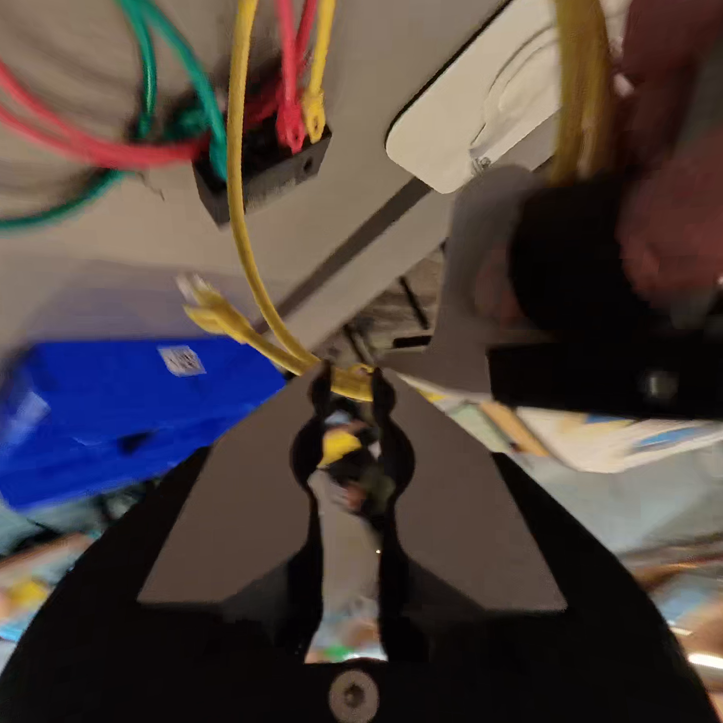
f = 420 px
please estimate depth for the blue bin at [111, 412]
37.1 cm
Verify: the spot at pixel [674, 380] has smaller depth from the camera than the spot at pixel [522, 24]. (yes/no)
yes
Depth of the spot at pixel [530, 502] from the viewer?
8.0 cm
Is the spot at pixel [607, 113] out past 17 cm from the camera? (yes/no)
no
